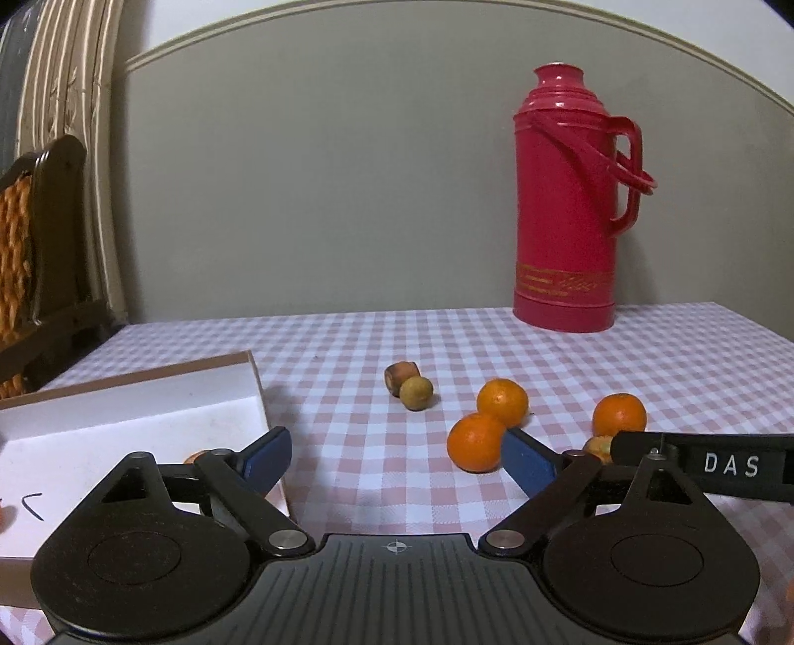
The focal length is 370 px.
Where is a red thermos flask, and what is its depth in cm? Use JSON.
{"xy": [569, 164], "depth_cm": 36.6}
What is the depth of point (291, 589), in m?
0.05
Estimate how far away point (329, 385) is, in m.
0.34
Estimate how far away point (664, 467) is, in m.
0.08
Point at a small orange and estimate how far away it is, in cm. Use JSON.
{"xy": [475, 437], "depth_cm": 21.1}
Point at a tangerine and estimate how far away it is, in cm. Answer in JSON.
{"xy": [502, 399], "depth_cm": 25.0}
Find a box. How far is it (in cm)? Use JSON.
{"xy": [87, 415], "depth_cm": 24.4}
